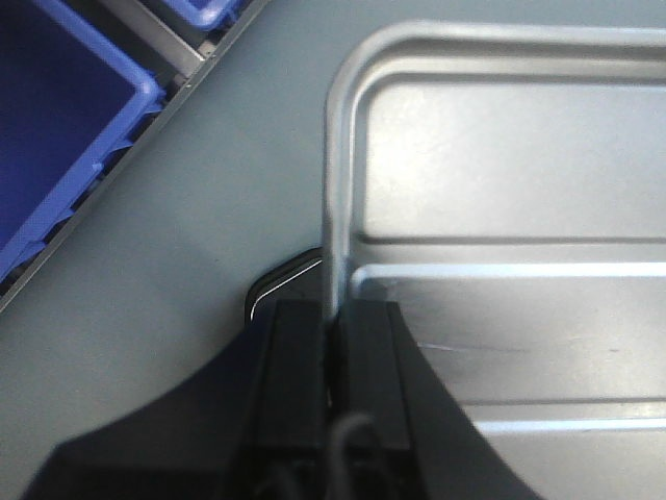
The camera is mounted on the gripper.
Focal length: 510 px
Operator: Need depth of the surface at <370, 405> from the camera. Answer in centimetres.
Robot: 7.8
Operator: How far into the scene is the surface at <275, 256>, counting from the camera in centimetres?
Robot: 97.0
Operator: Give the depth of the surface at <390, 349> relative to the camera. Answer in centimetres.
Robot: 9.4
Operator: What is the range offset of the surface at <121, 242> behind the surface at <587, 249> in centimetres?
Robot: 81.9
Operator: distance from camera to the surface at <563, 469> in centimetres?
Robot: 16.2
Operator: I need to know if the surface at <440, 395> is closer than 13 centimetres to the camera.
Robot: yes
